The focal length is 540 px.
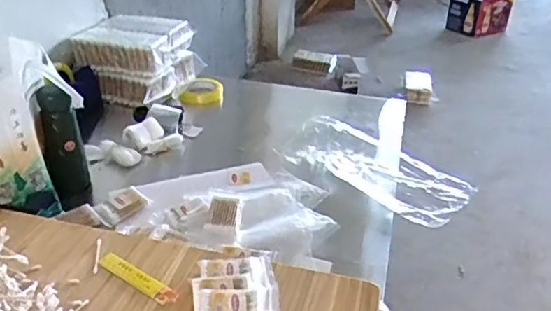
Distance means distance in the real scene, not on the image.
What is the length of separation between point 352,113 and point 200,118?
1.337 ft

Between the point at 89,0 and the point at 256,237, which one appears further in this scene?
the point at 89,0

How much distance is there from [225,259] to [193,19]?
168.4 centimetres

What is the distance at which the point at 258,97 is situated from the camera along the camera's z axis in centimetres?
146.9

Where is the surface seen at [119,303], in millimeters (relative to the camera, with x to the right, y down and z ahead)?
(-216, 204, 740)

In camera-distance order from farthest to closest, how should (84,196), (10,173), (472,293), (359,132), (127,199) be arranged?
(472,293) > (359,132) > (84,196) > (127,199) > (10,173)

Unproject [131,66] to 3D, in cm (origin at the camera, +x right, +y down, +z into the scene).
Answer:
(-35.4, -21.8, 132.1)

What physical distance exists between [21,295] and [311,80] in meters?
2.262

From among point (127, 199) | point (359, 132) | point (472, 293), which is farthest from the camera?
point (472, 293)

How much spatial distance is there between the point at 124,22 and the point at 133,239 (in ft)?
2.585

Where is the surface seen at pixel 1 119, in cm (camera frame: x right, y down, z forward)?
(-43.4, -5.7, 84.8)

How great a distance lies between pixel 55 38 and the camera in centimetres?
135.1

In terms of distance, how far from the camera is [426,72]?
8.067ft

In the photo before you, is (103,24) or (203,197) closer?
(203,197)

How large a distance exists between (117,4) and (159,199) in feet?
2.684

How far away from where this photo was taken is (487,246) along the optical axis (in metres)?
1.731

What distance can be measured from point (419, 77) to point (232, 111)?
1.296m

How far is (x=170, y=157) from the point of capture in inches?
47.96

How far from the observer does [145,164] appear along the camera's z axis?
3.898 ft

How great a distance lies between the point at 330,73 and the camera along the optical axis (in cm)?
275.5

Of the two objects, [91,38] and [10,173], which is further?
[91,38]

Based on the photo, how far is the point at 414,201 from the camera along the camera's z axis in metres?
1.065

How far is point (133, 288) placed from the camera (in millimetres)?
760
